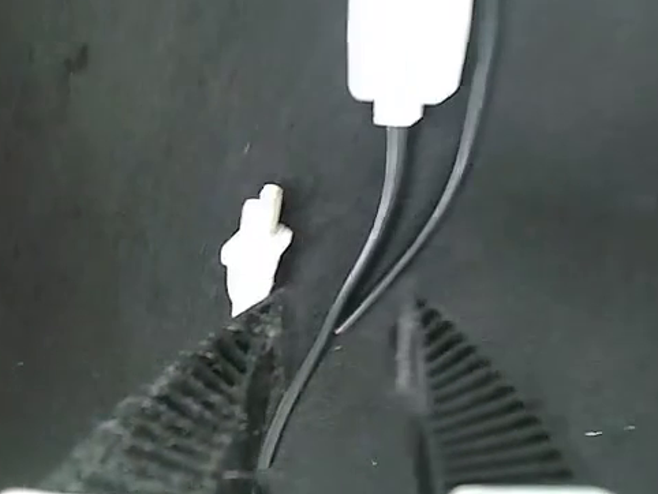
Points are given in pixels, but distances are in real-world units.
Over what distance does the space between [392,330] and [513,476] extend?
123 millimetres

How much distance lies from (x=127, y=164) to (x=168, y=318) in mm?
53

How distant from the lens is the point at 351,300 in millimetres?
204

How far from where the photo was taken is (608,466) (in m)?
0.22

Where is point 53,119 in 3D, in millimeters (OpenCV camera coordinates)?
(-83, -39, 189)

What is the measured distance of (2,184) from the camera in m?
0.20

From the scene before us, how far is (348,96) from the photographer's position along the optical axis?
0.602 feet

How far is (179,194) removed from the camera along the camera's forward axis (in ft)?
0.64

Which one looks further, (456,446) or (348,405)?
(348,405)

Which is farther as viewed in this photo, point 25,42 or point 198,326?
point 198,326

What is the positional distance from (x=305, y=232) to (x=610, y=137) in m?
0.10

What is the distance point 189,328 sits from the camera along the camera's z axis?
0.688 ft

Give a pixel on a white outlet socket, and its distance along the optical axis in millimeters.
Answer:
(412, 7), 158 millimeters

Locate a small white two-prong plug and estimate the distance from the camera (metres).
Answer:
(257, 254), 0.192 metres

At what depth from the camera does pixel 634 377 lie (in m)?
0.21

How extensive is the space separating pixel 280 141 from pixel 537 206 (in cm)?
8.2

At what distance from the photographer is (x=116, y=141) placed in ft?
0.62

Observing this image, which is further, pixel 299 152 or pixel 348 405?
pixel 348 405

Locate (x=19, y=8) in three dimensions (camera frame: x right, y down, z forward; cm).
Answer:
(-8.9, -6.9, 17.9)
